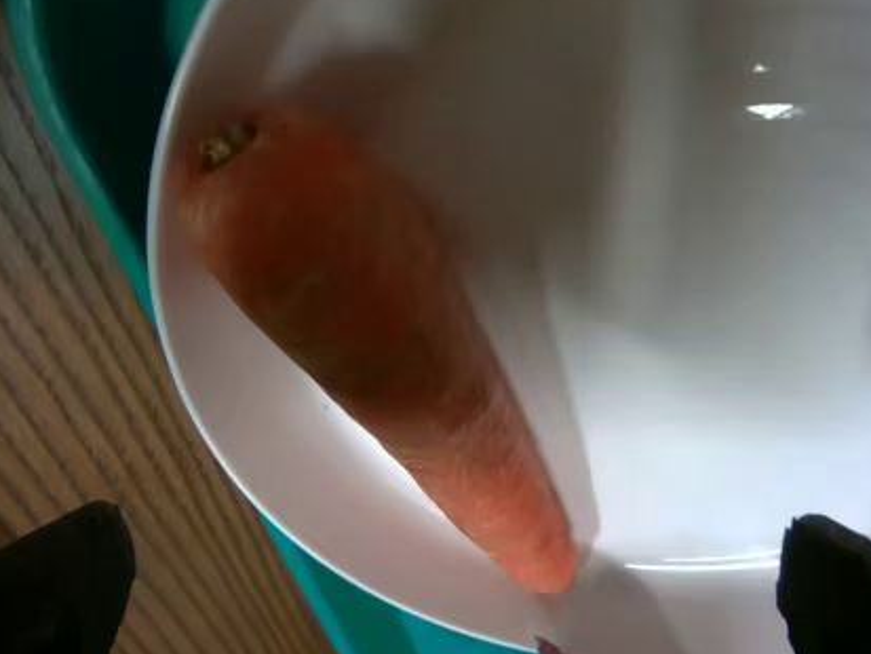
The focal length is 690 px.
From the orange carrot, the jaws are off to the right as seen in the photo.
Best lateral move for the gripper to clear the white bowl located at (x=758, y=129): left.
